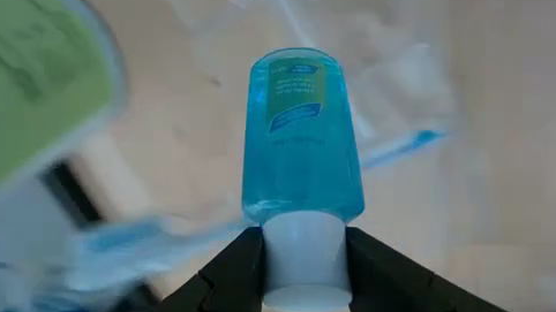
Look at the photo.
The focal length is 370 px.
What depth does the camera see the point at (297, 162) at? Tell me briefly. Maybe 11 cm.
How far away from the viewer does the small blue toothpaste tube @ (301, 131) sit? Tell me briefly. Estimated at 11 cm.
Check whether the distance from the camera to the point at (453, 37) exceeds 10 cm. Yes
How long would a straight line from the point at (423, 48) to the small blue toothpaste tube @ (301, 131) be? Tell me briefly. Around 12 cm, point to point.
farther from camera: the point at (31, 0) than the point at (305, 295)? Yes
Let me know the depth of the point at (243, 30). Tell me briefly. 21 cm.
